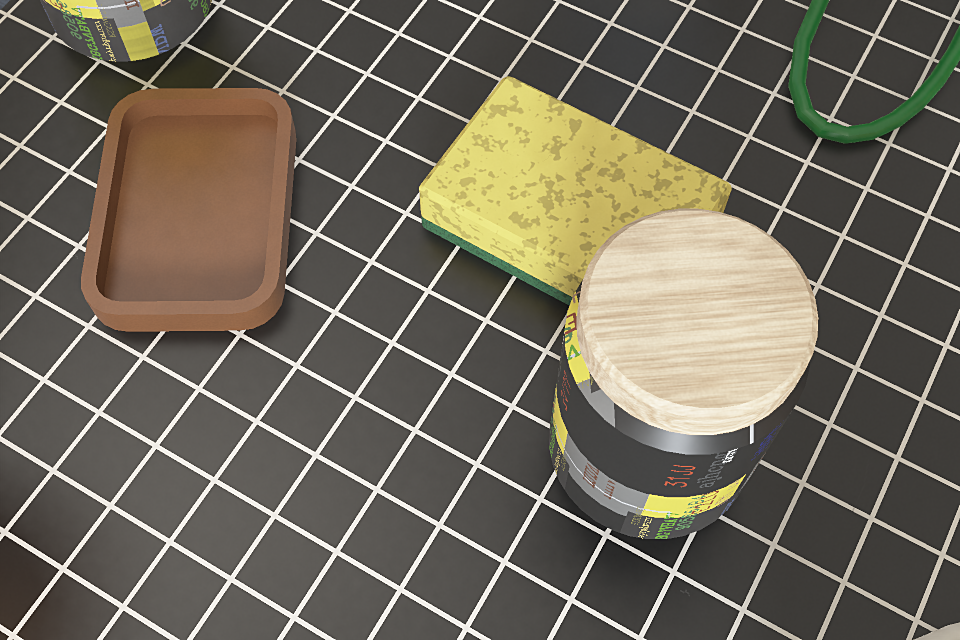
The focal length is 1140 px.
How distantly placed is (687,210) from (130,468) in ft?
0.671

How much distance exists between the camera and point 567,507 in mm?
375

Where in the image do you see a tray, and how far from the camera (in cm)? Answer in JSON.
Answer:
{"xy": [192, 211], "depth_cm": 42.4}

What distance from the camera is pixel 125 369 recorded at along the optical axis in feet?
1.305

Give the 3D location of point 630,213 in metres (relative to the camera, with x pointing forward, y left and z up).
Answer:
(0.398, -0.053, 0.037)

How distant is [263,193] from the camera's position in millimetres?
428

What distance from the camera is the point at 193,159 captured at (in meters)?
0.435

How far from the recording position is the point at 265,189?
1.407ft

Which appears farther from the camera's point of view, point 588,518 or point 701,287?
point 588,518

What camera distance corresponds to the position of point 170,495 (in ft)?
1.236

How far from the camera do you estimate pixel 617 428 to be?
0.982ft

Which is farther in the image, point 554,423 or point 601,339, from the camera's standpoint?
point 554,423

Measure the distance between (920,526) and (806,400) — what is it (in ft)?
0.180

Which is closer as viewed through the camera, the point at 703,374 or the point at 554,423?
the point at 703,374

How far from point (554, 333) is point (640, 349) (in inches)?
4.64

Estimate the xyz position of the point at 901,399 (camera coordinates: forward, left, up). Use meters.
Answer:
(0.393, -0.146, -0.028)

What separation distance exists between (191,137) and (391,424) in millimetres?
143

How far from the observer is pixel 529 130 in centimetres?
41.4
